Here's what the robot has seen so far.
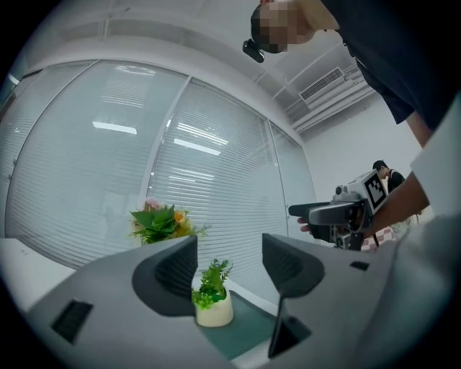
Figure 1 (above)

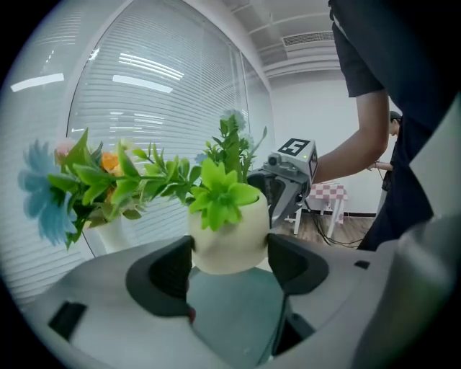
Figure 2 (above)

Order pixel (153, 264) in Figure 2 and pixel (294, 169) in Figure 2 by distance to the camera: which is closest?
pixel (153, 264) in Figure 2
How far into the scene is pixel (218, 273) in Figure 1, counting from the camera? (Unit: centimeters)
24.3 centimeters
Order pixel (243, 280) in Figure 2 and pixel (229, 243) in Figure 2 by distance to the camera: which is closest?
pixel (229, 243) in Figure 2
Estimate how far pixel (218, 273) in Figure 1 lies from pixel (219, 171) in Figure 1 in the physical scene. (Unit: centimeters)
53.3 centimeters
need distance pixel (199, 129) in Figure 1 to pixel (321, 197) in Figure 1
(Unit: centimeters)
206.7 centimeters
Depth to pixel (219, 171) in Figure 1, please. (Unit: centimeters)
66.7 centimeters
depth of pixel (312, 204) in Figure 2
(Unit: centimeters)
181.1 centimeters
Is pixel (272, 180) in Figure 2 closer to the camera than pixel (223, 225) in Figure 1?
yes
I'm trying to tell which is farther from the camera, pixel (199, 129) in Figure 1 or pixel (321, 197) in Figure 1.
pixel (321, 197) in Figure 1
